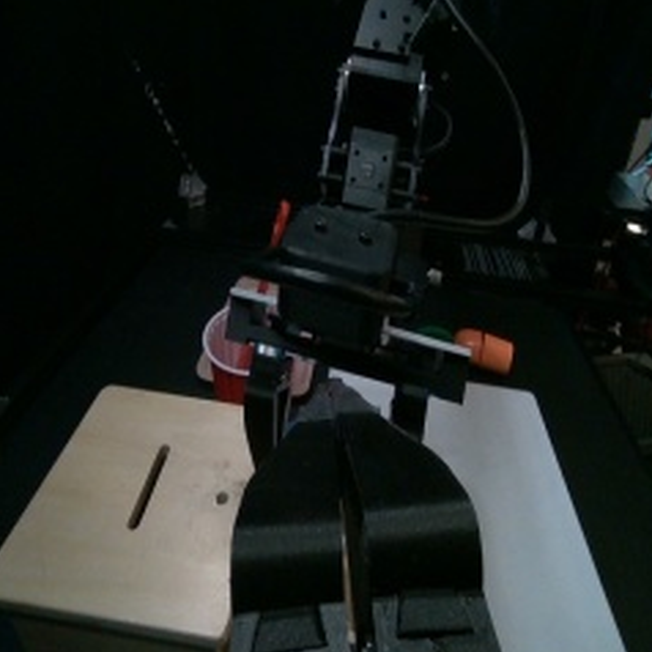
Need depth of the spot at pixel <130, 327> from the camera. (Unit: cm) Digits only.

57.5

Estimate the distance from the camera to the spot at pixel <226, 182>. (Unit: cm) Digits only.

91.1

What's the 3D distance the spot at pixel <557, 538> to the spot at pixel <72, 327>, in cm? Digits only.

58.6

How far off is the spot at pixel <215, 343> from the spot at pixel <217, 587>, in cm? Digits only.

20.9

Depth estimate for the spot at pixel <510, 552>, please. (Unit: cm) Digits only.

37.3

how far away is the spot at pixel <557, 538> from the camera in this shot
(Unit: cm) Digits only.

38.5

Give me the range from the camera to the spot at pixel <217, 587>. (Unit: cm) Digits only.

24.5

